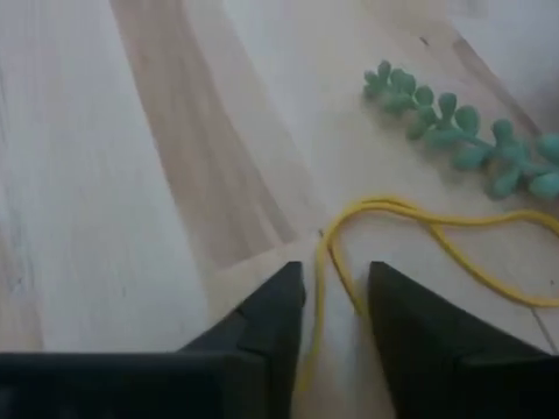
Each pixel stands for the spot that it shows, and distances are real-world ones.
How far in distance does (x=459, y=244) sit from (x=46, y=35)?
13.3 centimetres

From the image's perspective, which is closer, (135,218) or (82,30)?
(135,218)

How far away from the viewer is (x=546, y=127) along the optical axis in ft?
0.353

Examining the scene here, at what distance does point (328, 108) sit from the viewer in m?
0.106

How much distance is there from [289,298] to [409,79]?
0.074m

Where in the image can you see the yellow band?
(455, 251)

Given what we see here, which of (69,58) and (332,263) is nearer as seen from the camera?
(332,263)

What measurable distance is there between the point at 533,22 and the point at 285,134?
9.8cm

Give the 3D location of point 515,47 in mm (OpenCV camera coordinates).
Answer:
(77, -53, 119)

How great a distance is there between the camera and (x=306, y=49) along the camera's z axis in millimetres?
113

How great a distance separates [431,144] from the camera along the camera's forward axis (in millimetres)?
105

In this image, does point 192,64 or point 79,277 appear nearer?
point 79,277

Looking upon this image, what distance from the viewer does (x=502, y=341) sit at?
0.199ft

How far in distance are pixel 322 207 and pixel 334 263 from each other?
0.014m

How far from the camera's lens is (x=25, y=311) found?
8.3 centimetres

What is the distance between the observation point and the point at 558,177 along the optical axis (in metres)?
0.098

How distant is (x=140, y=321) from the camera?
0.268ft

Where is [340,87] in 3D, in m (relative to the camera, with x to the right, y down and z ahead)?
(0.018, -0.035, 0.109)
